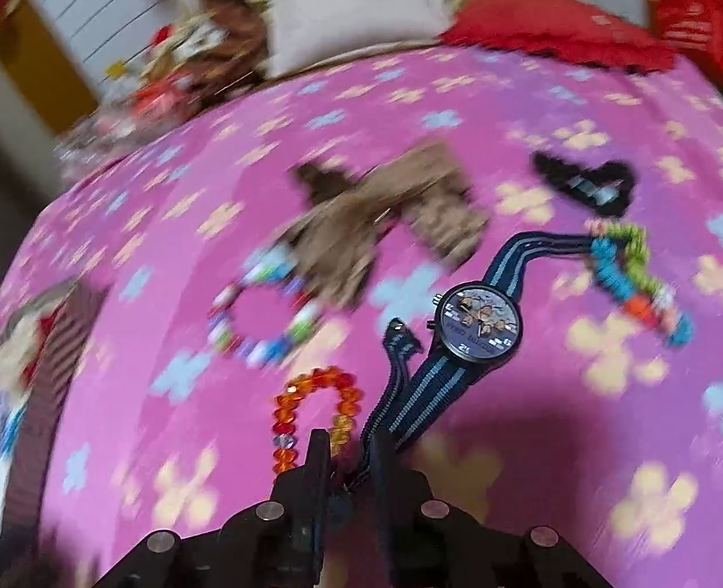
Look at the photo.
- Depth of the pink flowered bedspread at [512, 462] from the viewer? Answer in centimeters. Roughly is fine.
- Maybe 12 centimeters.
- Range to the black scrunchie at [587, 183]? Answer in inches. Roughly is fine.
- Maybe 7 inches.
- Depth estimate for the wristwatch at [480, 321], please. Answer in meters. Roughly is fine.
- 0.14 meters, roughly.
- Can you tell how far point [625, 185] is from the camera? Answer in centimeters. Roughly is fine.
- 16 centimeters from the camera.
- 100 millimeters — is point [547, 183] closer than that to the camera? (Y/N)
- N
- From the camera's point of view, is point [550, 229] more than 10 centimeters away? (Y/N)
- Y
